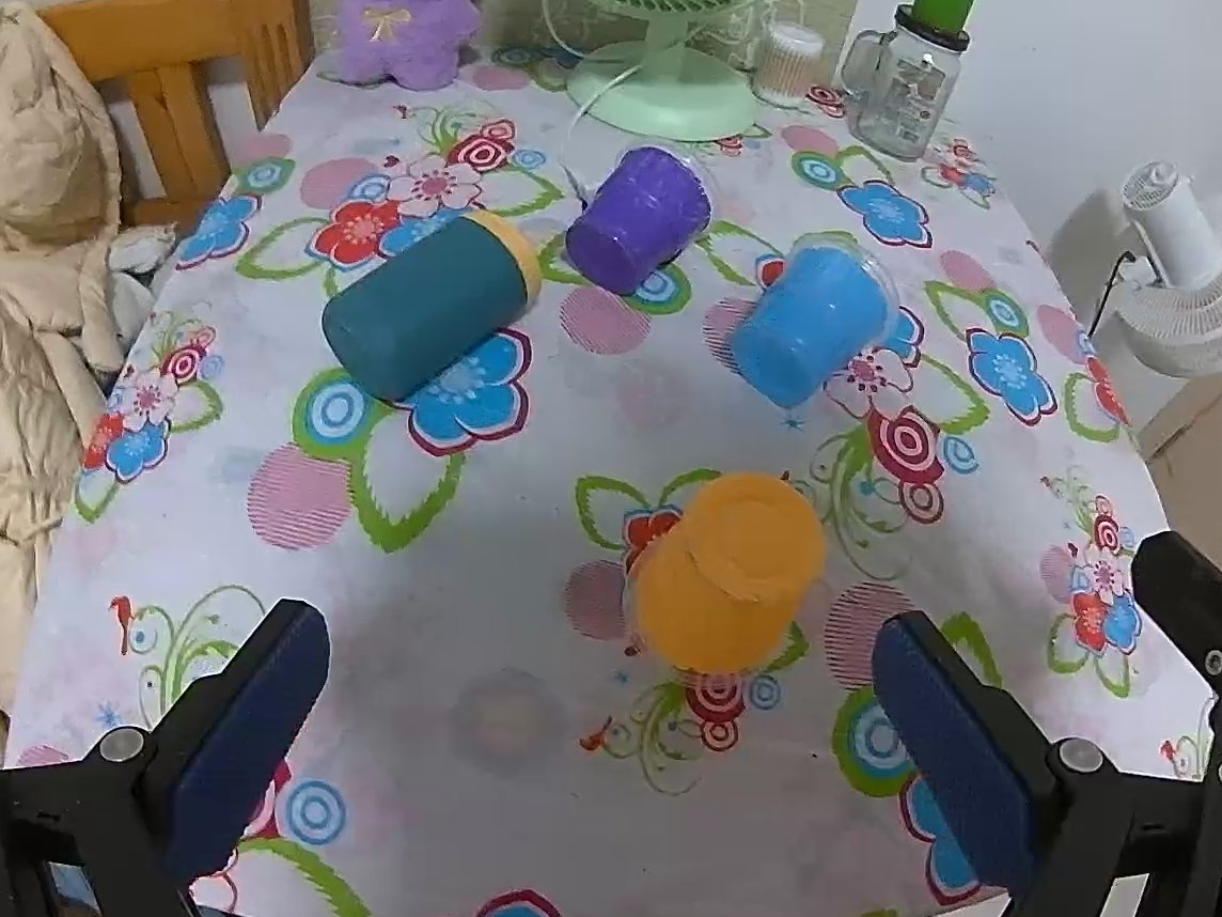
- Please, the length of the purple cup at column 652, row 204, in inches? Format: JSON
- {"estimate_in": 3.6}
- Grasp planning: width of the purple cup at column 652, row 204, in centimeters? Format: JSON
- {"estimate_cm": 6.2}
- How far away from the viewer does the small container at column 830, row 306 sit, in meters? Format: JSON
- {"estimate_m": 0.327}
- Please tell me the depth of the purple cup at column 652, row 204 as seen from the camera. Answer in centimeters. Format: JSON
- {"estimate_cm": 36.4}
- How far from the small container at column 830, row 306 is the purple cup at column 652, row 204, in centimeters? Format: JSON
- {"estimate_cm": 11.7}
